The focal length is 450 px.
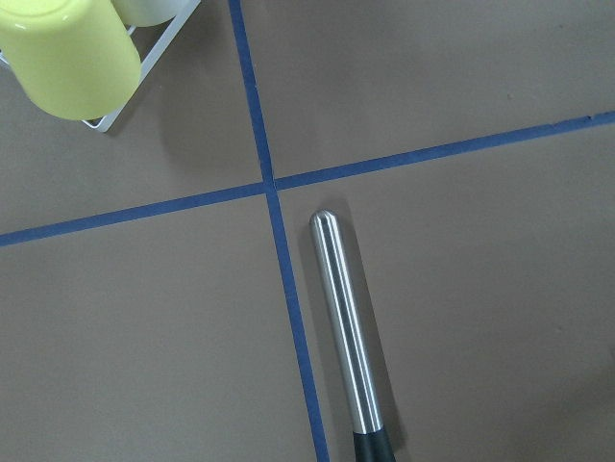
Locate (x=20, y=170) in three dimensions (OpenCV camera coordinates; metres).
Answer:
(-0.242, -0.053, 0.375)

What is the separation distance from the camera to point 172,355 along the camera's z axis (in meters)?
0.37

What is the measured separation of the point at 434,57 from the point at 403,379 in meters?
0.26

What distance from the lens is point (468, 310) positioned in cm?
35.9

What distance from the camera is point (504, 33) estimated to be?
364mm

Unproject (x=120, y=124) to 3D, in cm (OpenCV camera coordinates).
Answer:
(-15.6, -9.1, 37.3)

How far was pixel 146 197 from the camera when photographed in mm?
371

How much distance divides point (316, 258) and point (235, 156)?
107mm

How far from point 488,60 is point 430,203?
0.416 ft

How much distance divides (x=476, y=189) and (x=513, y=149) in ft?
0.14

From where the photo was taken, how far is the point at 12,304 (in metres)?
0.37

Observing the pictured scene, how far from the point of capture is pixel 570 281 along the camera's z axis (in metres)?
0.36

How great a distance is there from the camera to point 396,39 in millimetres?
367

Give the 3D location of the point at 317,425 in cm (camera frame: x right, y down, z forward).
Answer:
(0.8, 15.5, 36.1)

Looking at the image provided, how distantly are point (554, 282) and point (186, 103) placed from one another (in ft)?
1.09

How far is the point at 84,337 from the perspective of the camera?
1.209 ft

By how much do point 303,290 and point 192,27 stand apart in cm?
23.7

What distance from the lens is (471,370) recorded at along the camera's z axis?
357 mm
